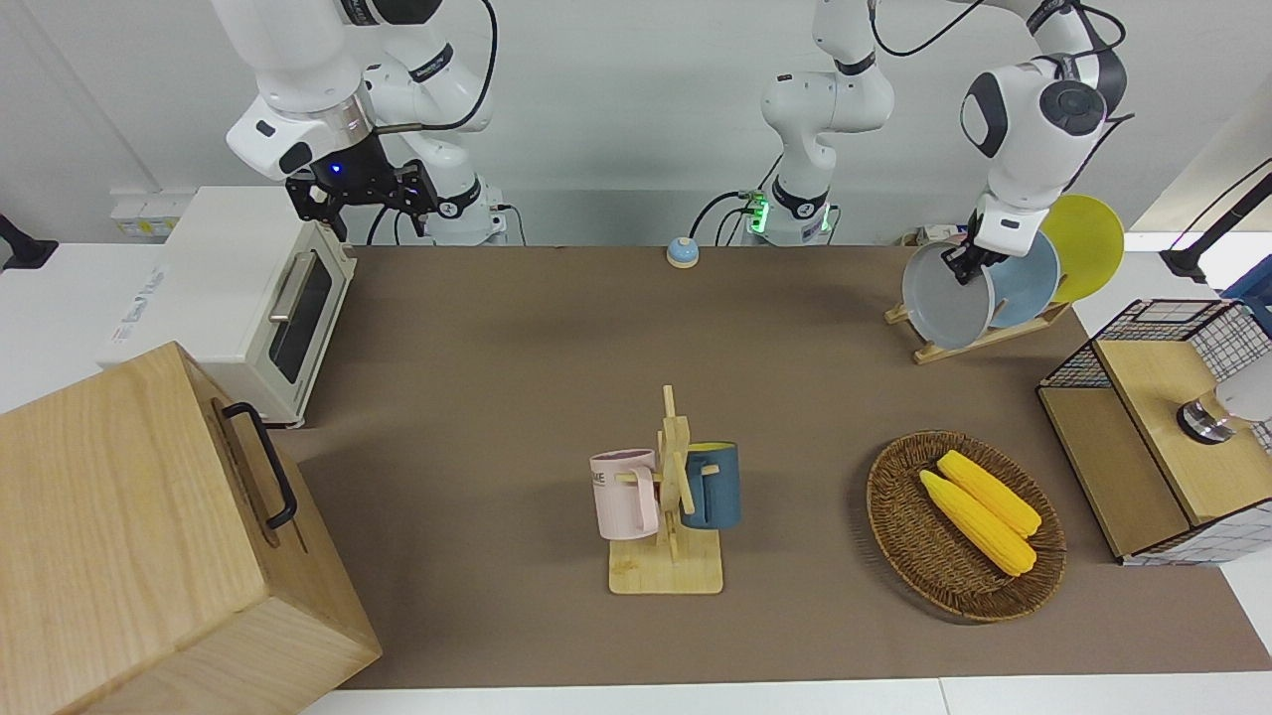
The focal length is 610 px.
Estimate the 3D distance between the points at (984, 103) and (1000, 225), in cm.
15.5
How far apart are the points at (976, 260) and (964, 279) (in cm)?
6.4
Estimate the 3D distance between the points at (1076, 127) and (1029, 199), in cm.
10.7
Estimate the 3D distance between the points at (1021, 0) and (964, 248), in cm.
32.9
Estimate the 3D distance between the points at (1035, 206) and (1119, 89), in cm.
15.9
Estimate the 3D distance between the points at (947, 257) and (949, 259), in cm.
0.5
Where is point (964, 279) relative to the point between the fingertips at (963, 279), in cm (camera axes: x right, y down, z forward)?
-1.0, 0.3, -2.2
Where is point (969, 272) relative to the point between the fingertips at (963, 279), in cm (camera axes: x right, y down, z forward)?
-1.6, -0.5, -4.6
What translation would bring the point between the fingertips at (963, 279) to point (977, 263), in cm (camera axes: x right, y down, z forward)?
-2.1, -1.4, -7.8
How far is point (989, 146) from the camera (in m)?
0.77
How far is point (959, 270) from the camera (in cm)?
93.2
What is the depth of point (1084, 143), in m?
0.69
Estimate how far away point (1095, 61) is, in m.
0.74
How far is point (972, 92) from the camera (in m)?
0.78
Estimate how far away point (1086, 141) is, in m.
0.69
